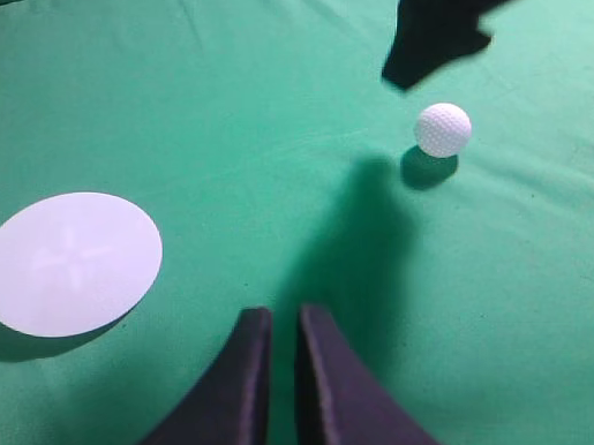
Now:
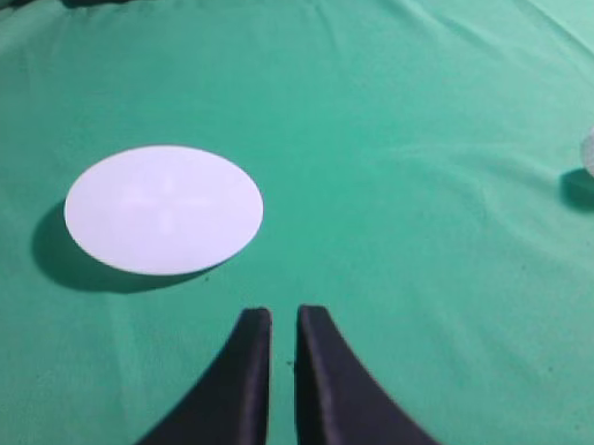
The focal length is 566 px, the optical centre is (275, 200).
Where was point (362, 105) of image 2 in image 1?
[233, 107]
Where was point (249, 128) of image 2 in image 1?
[133, 153]
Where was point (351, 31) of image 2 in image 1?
[211, 18]
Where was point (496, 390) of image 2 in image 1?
hidden
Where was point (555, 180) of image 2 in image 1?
[397, 162]
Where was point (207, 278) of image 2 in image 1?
[124, 323]
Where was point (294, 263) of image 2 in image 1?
[196, 291]
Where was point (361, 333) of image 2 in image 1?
hidden
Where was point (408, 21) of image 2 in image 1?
out of view
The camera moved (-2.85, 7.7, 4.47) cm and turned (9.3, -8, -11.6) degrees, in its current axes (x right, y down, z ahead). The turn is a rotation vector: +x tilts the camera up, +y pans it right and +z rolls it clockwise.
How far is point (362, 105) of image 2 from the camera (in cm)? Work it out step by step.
In image 1: (233, 107)
Lens distortion: small
With the camera's turn undone = (233, 107) rotated by (-9.3, 8, 11.6) degrees = (322, 201)
Shift in y = 201 - 105 = 96 px
Pixels from centre = 201 - 200 = 1 px
Depth = (focal length * move down - pixels from centre * move ahead) / shift = (566 * 7.7 - 1 * 4.47) / 96 = (4358.2 - 4.47) / 96 = 4353.73 / 96 = 45.4 cm
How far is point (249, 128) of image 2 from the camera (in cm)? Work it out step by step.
In image 1: (133, 153)
Lens distortion: small
With the camera's turn undone = (133, 153) rotated by (-9.3, 8, 11.6) degrees = (217, 226)
Shift in y = 226 - 128 = 98 px
Pixels from centre = 226 - 200 = 26 px
Depth = (focal length * move down - pixels from centre * move ahead) / shift = (566 * 7.7 - 26 * 4.47) / 98 = (4358.2 - 116.22) / 98 = 4241.98 / 98 = 43.3 cm
